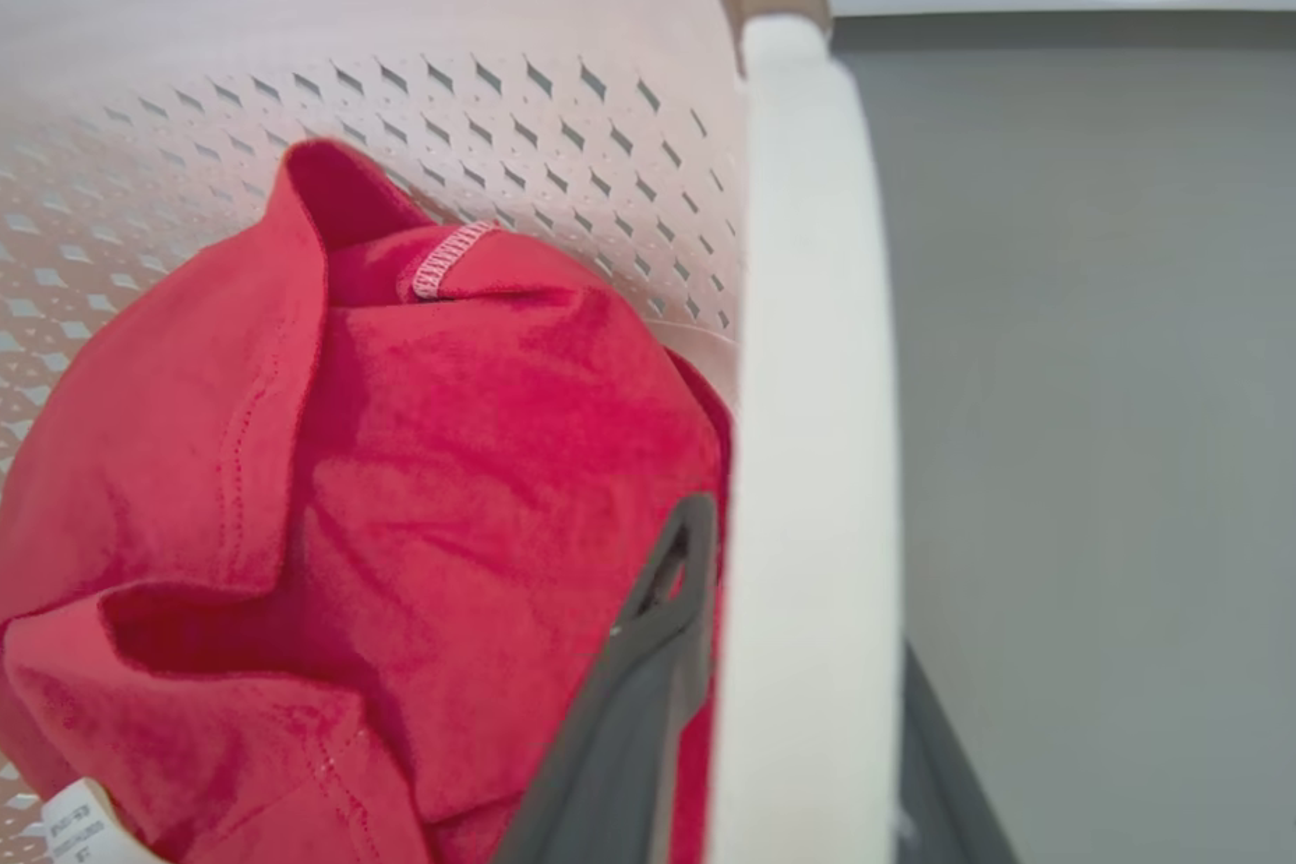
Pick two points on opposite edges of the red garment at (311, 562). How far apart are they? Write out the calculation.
True size ≈ 14.7 cm
Endpoints: (138, 837), (518, 235)
Size in pixels = √((518 - 138)² + (837 - 235)²) = 712 px
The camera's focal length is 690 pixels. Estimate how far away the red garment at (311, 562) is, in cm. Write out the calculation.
Depth = focal length · true size / size in pixels = 690 · 14.7 / 712 = 14.2 cm
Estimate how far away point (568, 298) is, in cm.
15.3
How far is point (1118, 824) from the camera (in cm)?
16.4
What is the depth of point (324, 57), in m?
0.16
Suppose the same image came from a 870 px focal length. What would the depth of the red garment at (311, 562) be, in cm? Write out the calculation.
Depth = focal length · true size / size in pixels = 870 · 14.7 / 712 = 18.0 cm
